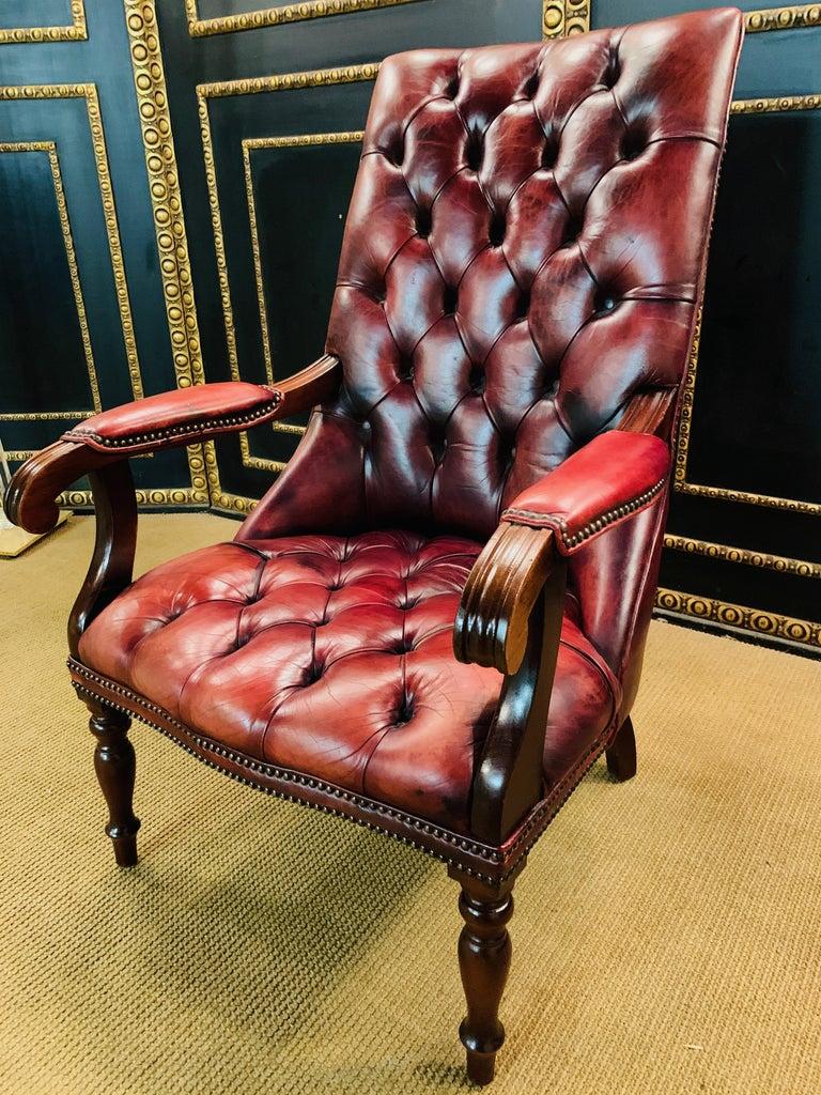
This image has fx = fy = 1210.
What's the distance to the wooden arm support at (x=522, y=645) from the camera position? I'd estimate 106 centimetres.
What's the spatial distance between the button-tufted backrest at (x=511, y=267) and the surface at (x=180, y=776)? 86 centimetres
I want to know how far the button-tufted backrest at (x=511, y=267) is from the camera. Roughly 152 centimetres from the viewpoint.
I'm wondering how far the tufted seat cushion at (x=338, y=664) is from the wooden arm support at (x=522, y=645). Roughly 27 centimetres in a straight line.
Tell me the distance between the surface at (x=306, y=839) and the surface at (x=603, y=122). roughly 99 centimetres
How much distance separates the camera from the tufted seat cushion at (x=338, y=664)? Estimated at 127 centimetres.
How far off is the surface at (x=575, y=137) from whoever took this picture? Roughly 146 centimetres.
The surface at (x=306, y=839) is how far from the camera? 162 centimetres, roughly.
